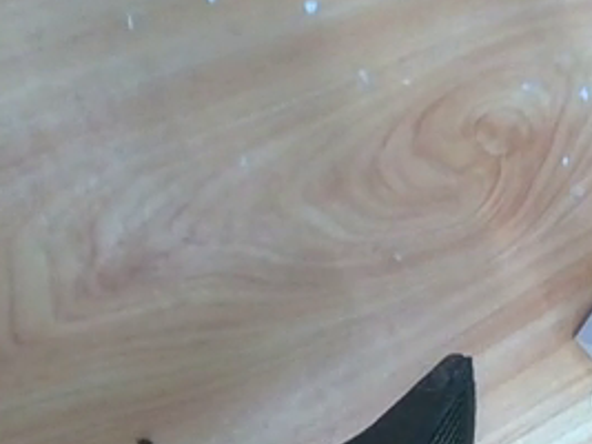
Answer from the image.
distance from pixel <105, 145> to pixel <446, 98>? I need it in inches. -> About 2.6 inches.
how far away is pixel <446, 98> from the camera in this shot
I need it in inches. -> About 7.7 inches.
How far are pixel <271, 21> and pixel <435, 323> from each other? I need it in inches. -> About 2.6 inches.
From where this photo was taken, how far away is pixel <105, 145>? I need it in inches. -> About 6.6 inches.
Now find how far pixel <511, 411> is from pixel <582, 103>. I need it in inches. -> About 2.8 inches.
